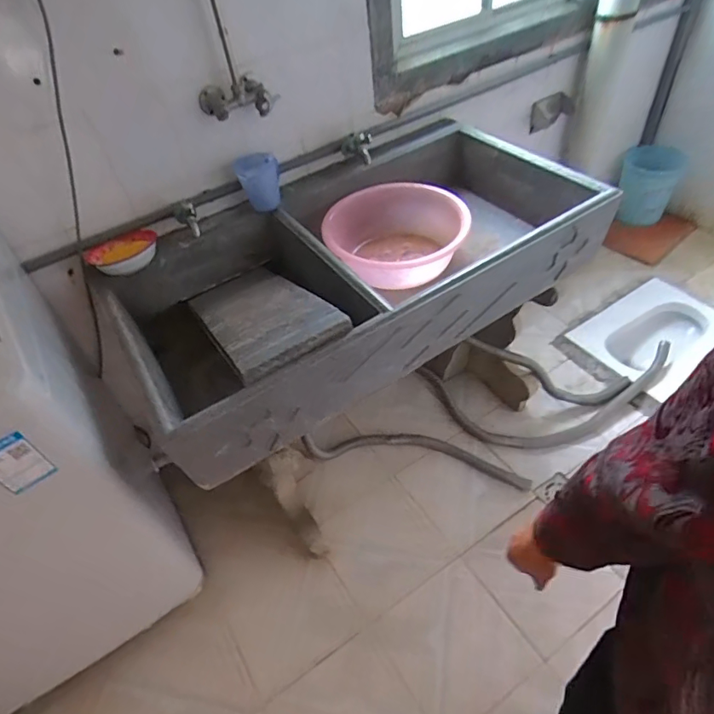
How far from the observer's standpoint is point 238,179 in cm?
119.2

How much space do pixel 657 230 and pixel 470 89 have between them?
3.947 feet

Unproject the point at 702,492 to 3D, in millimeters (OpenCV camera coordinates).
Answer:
(175, 68, 250)

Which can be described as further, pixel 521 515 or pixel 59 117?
pixel 521 515

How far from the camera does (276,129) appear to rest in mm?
1194

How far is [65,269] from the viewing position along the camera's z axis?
3.682ft

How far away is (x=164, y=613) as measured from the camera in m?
1.332

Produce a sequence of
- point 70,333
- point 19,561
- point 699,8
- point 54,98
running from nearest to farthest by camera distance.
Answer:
point 54,98 < point 70,333 < point 19,561 < point 699,8

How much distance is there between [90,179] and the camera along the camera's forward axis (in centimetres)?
103.3

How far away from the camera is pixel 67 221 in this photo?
105.7 cm

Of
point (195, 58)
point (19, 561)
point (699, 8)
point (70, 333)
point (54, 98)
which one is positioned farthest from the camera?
point (699, 8)

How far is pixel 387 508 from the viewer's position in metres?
1.487

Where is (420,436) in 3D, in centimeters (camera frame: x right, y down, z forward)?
(20.6, 25.9, 160.2)

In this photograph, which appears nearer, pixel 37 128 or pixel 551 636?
pixel 37 128

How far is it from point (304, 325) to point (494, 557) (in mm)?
883

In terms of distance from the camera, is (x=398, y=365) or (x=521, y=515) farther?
(x=521, y=515)

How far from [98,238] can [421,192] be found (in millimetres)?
810

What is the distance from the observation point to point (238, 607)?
1.306 metres

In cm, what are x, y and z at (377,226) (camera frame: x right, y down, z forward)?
(5.6, -36.9, 138.9)

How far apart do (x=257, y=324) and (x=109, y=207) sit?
44.8 cm

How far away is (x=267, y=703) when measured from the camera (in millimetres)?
1175

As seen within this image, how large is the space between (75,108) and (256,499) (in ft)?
3.586

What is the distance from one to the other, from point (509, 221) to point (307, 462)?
94.2 centimetres
